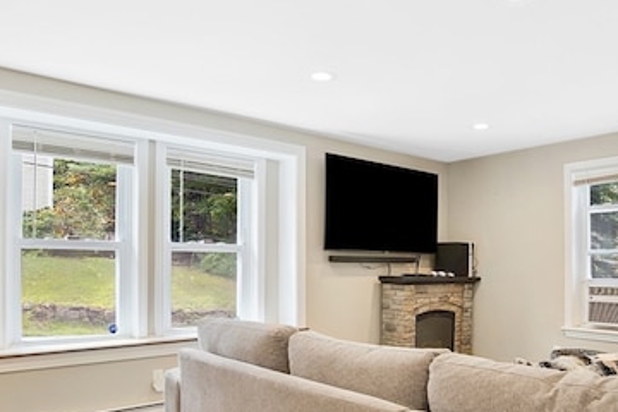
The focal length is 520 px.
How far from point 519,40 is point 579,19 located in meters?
0.32

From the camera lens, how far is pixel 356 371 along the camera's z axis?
1.69 m

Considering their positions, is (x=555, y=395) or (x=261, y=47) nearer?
(x=555, y=395)

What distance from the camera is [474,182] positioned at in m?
5.49

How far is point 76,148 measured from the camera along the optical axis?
3896mm

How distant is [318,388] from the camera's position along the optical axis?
5.59ft

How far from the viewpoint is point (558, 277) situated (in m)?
4.55

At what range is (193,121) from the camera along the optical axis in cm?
414

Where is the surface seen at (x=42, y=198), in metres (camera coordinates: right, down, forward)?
(-1.78, -0.03, 3.78)

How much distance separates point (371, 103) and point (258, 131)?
1.07 metres

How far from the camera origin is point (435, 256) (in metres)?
5.56

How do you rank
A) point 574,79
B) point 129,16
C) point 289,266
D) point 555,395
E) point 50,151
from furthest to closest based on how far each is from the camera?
1. point 289,266
2. point 50,151
3. point 574,79
4. point 129,16
5. point 555,395

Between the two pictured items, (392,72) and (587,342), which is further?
(587,342)

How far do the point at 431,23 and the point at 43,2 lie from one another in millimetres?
1764

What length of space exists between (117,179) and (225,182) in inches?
34.8

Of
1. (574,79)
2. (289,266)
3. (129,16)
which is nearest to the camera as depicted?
(129,16)

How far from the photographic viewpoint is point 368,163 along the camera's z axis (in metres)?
5.05

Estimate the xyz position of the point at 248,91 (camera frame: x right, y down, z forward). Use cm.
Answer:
(-39, -76, 369)

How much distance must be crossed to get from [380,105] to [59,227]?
2410mm

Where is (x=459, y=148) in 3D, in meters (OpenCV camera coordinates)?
(1.51, -0.56, 5.10)

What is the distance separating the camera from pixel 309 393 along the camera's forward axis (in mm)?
1702

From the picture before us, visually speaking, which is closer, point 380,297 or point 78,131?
point 78,131

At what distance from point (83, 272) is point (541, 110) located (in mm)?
3551
